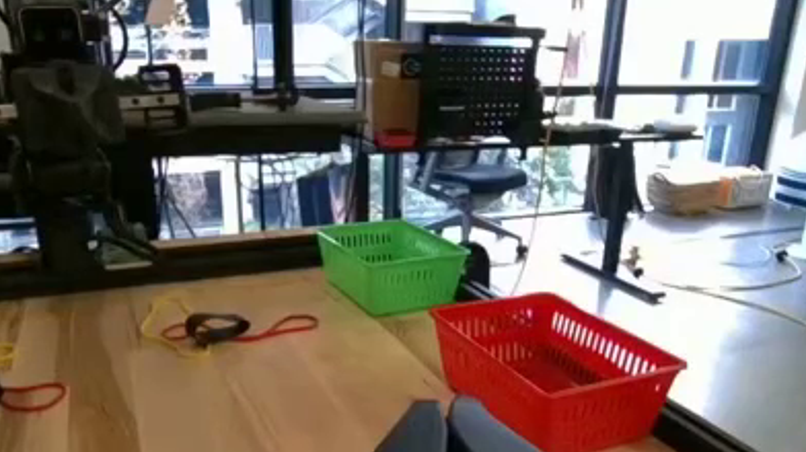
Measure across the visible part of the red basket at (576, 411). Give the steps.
True size ≈ 16.6 cm
Opposite edges: (432, 312), (651, 426)
Size in the image = √((651 - 432)² + (426 - 312)²) = 247 px
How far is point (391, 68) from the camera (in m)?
2.30
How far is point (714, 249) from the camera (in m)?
3.91
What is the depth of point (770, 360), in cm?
253.2
